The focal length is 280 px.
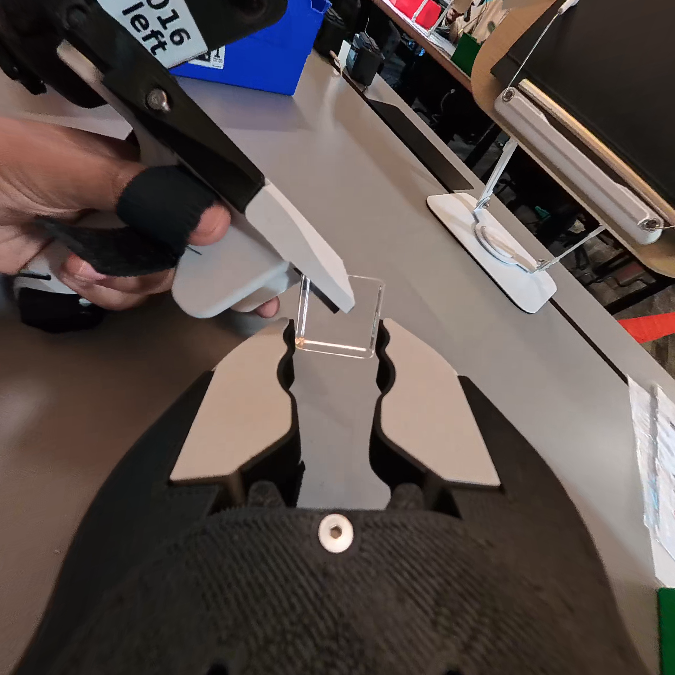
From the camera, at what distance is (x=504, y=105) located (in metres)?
0.30

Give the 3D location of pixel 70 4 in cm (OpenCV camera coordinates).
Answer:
(-8.7, -10.9, 9.3)

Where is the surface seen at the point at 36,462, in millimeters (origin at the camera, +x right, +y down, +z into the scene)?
(-127, 52, 119)

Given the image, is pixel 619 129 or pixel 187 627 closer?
pixel 187 627

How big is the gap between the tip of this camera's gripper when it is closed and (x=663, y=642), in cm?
33.0

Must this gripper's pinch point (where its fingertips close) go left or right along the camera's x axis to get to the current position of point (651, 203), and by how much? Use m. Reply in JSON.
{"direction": "right", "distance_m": 0.291}

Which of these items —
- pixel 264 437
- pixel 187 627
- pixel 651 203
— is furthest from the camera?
pixel 651 203

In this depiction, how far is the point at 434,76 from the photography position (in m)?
1.55

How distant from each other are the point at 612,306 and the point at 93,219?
86.61 inches

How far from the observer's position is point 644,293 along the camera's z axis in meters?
1.47

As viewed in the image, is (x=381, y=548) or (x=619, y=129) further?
(x=619, y=129)

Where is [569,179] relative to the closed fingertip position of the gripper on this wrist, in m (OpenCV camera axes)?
(0.240, -0.157, 0.148)

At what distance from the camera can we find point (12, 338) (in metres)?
0.14

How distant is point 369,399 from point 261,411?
0.14 meters

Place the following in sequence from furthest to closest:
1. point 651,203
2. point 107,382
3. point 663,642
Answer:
1. point 651,203
2. point 663,642
3. point 107,382

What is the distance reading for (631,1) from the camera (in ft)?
0.84

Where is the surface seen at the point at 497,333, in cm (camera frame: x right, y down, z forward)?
(18.4, -0.5, 32.5)

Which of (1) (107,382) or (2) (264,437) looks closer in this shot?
(2) (264,437)

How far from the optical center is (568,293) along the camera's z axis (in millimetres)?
482

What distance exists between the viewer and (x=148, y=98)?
0.09 meters

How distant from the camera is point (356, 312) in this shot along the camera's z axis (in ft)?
0.44

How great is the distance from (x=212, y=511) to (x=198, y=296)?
80 millimetres

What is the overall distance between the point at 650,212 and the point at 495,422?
328 millimetres

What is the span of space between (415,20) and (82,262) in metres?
2.35

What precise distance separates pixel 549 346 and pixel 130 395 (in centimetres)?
43.4

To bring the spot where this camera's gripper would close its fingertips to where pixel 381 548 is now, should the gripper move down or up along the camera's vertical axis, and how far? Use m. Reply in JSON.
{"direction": "down", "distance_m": 0.043}

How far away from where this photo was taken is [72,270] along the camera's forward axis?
0.356 ft
